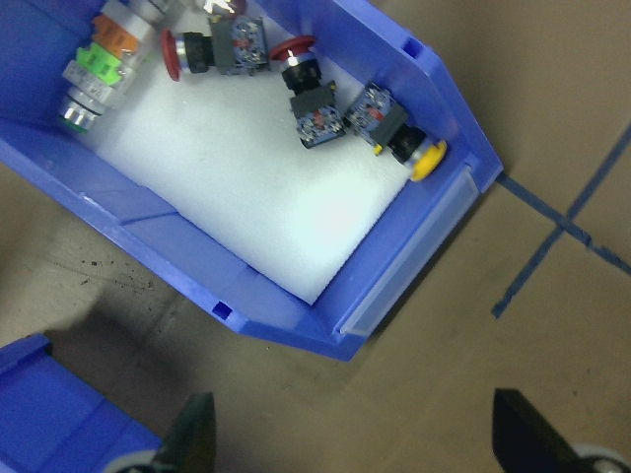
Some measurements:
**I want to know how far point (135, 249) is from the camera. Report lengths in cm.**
26.3

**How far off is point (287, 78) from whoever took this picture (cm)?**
34.0

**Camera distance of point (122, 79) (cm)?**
35.2

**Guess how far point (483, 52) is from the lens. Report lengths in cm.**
37.0

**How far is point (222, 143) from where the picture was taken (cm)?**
37.5

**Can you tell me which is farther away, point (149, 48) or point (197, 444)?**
point (149, 48)

